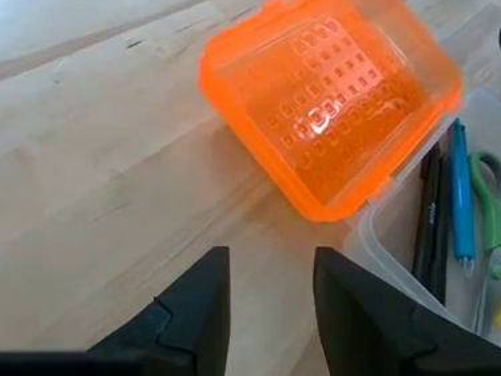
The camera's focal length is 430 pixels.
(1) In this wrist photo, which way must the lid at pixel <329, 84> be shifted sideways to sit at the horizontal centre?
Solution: left
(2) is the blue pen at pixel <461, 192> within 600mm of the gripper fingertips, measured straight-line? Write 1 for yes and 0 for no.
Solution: 1
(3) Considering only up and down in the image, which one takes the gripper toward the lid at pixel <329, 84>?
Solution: up
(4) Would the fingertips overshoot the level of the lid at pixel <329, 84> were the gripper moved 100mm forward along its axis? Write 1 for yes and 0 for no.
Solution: 0
